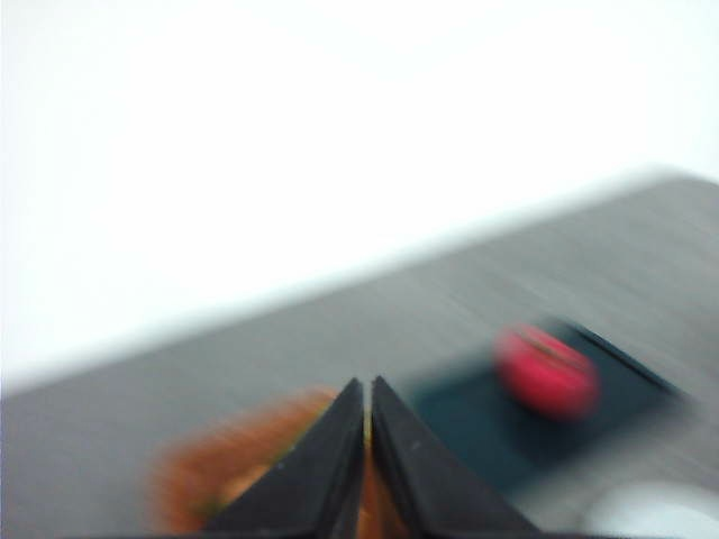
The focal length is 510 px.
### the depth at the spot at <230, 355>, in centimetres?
68.2 cm

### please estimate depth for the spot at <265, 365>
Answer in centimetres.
65.7 cm

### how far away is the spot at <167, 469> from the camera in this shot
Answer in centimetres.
44.9 cm

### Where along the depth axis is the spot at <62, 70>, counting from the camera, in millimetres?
558 mm

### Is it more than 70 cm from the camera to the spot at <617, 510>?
no

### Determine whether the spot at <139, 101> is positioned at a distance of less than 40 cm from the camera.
no

